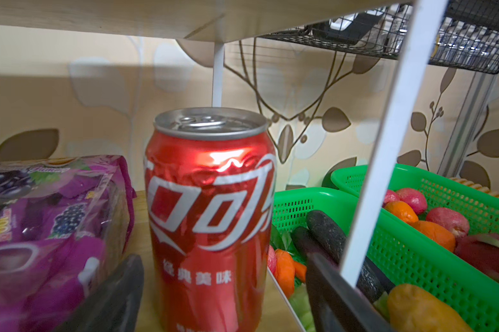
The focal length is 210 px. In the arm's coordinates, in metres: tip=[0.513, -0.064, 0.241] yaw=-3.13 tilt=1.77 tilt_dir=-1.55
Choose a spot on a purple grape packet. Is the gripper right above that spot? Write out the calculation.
Purple grape packet: at (3, 218)
Spot straight below the gripper: (223, 268)
Gap right in the image ≈ -0.115 m
Gap up in the image ≈ 0.021 m
Image right, in the arm's axes = (cos(yaw), sin(yaw)) = (cos(-3.13), sin(-3.13)) = (-1.000, -0.012)
Image up, in the arm's axes = (-sin(yaw), cos(yaw)) = (0.012, -1.000)
Move = gap right × image right + gap up × image up = -0.115 × (-1.000, -0.012) + 0.021 × (0.012, -1.000) = (0.115, -0.020) m
New position = tip + move = (0.513, -0.064) + (0.115, -0.020) = (0.628, -0.084) m
Length of the move = √(0.115² + (-0.020)²) = 0.117 m
Lined up (within 0.02 m)? 0.117 ≥ 0.02, so no
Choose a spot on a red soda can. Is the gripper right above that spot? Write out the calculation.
Red soda can: at (207, 218)
Spot straight below the gripper: (223, 268)
Gap right in the image ≈ -0.007 m
Gap up in the image ≈ -0.004 m
Image right, in the arm's axes = (cos(yaw), sin(yaw)) = (cos(-3.13), sin(-3.13)) = (-1.000, -0.012)
Image up, in the arm's axes = (-sin(yaw), cos(yaw)) = (0.012, -1.000)
Move = gap right × image right + gap up × image up = -0.007 × (-1.000, -0.012) + (-0.004) × (0.012, -1.000) = (0.007, 0.004) m
New position = tip + move = (0.513, -0.064) + (0.007, 0.004) = (0.520, -0.060) m
Length of the move = √(0.007² + 0.004²) = 0.008 m
Lined up (within 0.02 m)? 0.008 < 0.02, so yes
